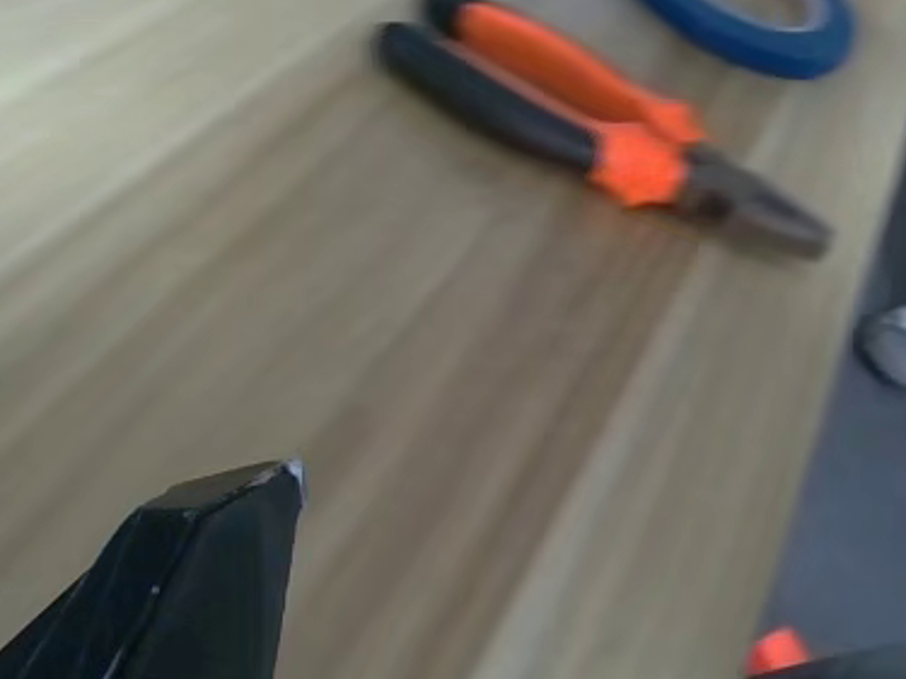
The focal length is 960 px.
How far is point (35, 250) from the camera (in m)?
0.219
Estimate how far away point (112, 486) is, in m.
0.193
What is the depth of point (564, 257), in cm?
28.1
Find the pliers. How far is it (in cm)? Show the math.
Pixel: (508, 76)
Endpoints: (400, 22), (830, 237)
Apparent size = sqrt((830 - 400)^2 + (237 - 22)^2) = 481 px
True size ≈ 15.3 cm
Distance from the camera = focal length * true size / apparent size = 960 * 15.3 / 481 = 30.5 cm
